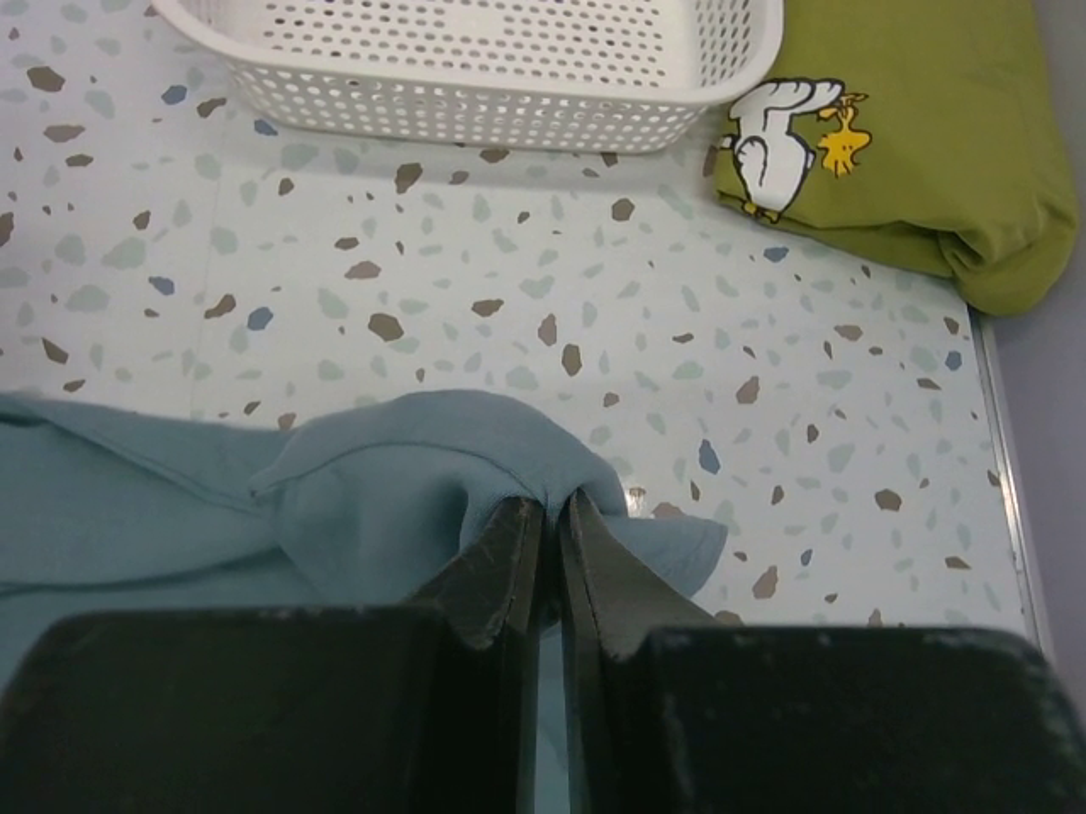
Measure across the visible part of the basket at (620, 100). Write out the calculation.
True size ≈ 29.6 cm
Edges: (233, 76), (762, 76)
Size in pixels = 762 − 233 = 529 px
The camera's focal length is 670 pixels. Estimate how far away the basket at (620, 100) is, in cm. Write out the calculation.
Distance = focal length × true size / size in pixels = 670 × 29.6 / 529 = 37.5 cm
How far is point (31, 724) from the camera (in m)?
0.03
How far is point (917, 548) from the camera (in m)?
0.42
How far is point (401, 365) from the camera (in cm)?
39.0
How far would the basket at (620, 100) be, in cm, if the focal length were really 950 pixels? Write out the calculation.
Distance = focal length × true size / size in pixels = 950 × 29.6 / 529 = 53.2 cm
